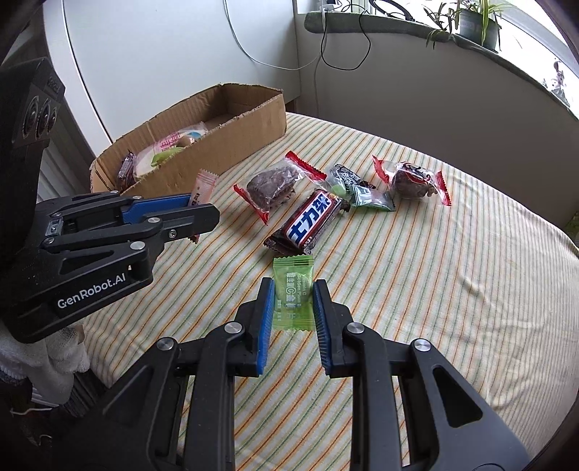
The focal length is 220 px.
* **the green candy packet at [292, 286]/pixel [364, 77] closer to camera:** the green candy packet at [292, 286]
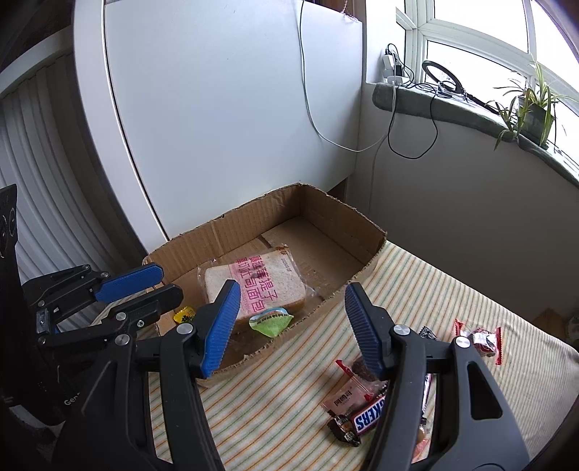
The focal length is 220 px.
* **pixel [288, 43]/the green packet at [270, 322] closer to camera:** the green packet at [270, 322]
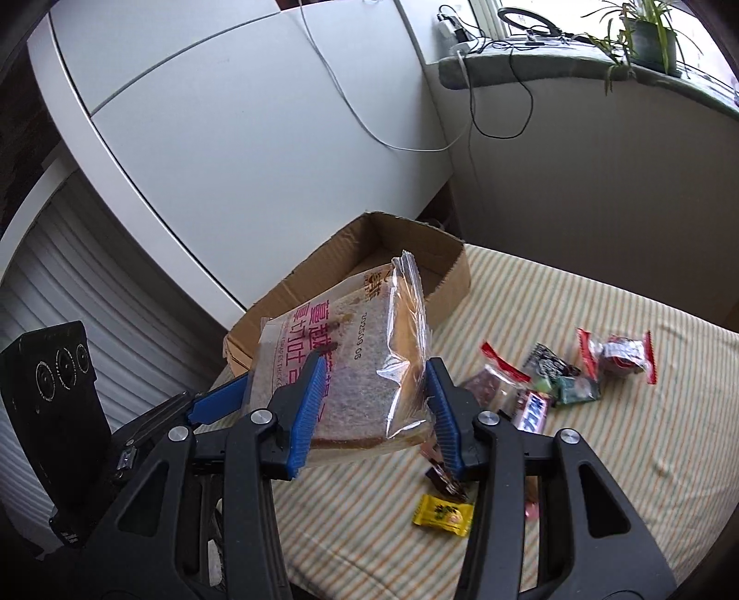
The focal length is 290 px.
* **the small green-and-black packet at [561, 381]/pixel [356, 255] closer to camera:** the small green-and-black packet at [561, 381]
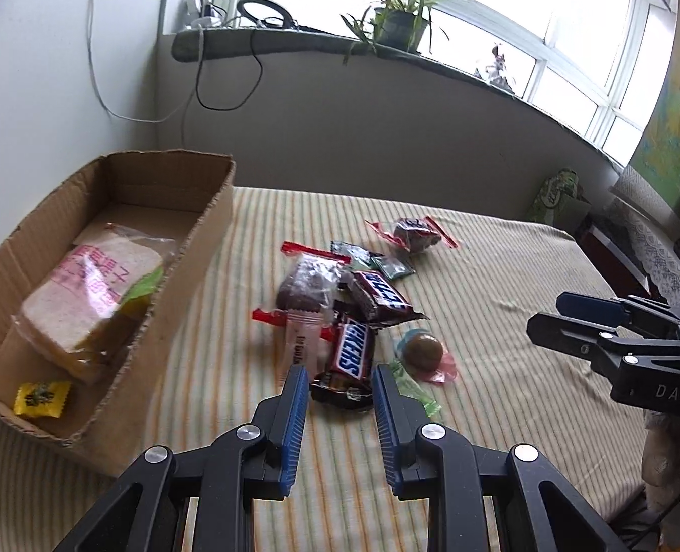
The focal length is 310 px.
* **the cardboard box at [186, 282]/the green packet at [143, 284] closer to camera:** the green packet
